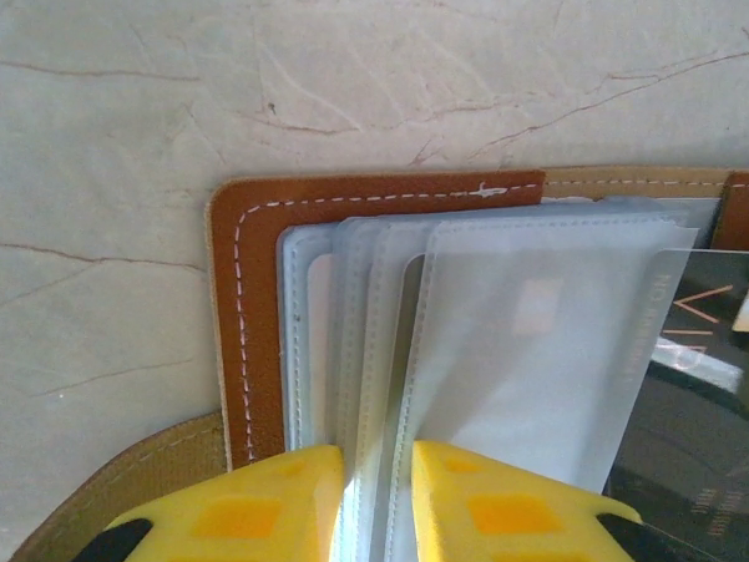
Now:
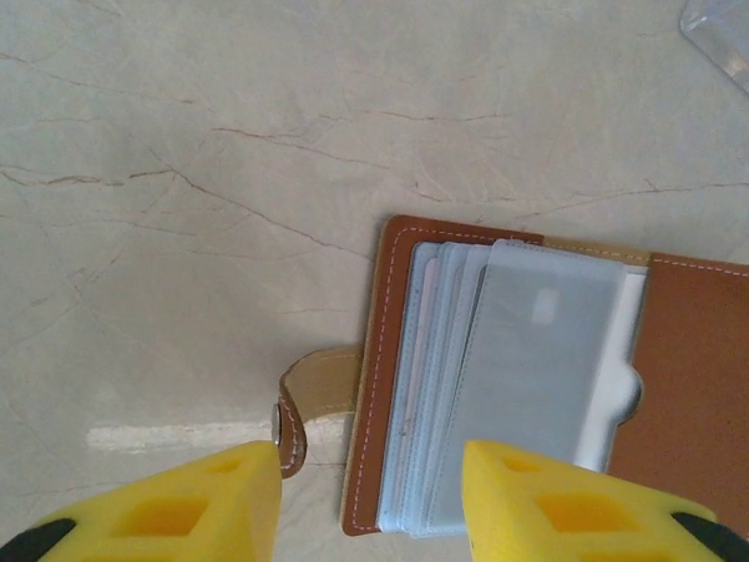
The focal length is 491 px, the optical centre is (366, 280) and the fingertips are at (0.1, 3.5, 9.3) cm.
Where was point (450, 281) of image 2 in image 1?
[356, 292]
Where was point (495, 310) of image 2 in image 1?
[446, 329]
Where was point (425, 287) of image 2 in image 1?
[313, 308]
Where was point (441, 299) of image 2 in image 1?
[343, 325]
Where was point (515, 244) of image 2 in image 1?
[474, 215]
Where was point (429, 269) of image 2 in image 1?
[317, 276]
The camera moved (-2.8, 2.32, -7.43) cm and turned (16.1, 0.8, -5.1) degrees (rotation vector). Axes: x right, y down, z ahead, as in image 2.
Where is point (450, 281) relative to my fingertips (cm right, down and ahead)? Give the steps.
Match in image 1: (356, 292)
Lens distortion: small
With the camera's turn undone = (356, 292) rotated by (-16.1, -0.8, 5.1) degrees = (341, 433)
Disparity in y = 433 - 281 = 152 px
Pixels from centre = 433 - 280 = 153 px
Depth = (focal length × move down - pixels from centre × move ahead) / disparity = (491 × 2.32 - 153 × (-7.43)) / 152 = (1139.12 - (-1136.79)) / 152 = 2275.91 / 152 = 15.0 cm
Right of the camera = (x - centre x) × depth / focal length = (450 - 366) × 15.0 / 491 = 2.6 cm
Down from the camera = (y - centre y) × depth / focal length = (281 - 280) × 15.0 / 491 = 0.0 cm
From the fingertips = (right, down, depth) - fingertips = (2.6, 0.0, 15.0) - (0.1, 3.5, 9.3) = (2.5, -3.5, 5.7) cm
Between the fingers? no
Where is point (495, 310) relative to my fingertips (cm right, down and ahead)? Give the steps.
Match in image 1: (446, 329)
Lens distortion: small
With the camera's turn undone = (446, 329) rotated by (-16.1, -0.8, 5.1) degrees = (433, 483)
Disparity in y = 483 - 310 = 173 px
Pixels from centre = 483 - 280 = 203 px
Depth = (focal length × move down - pixels from centre × move ahead) / disparity = (491 × 2.32 - 203 × (-7.43)) / 173 = (1139.12 - (-1508.29)) / 173 = 2647.41 / 173 = 15.3 cm
Right of the camera = (x - centre x) × depth / focal length = (495 - 366) × 15.3 / 491 = 4.0 cm
Down from the camera = (y - centre y) × depth / focal length = (310 - 280) × 15.3 / 491 = 0.9 cm
From the fingertips = (right, down, depth) - fingertips = (4.0, 0.9, 15.3) - (0.1, 3.5, 9.3) = (3.9, -2.6, 6.0) cm
Between the fingers? no
